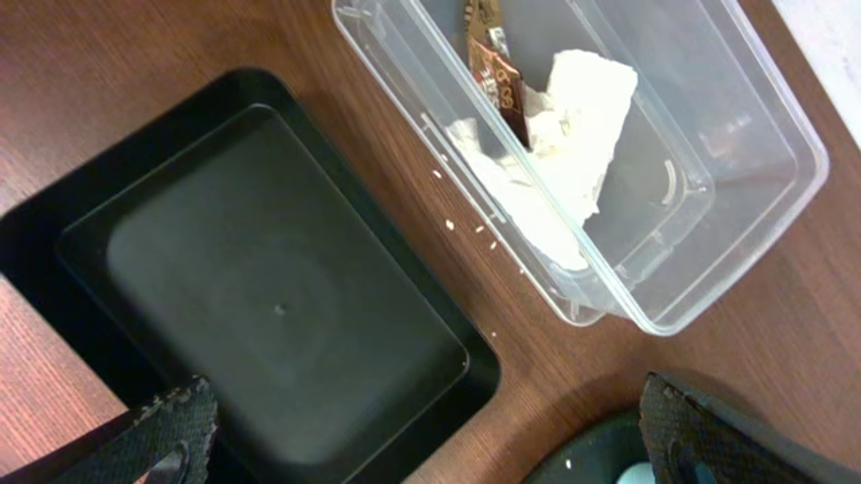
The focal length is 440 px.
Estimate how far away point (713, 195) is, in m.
0.374
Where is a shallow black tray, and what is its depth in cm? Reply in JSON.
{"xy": [210, 260], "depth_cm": 29.8}
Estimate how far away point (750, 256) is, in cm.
27.1
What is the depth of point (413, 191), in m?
0.333
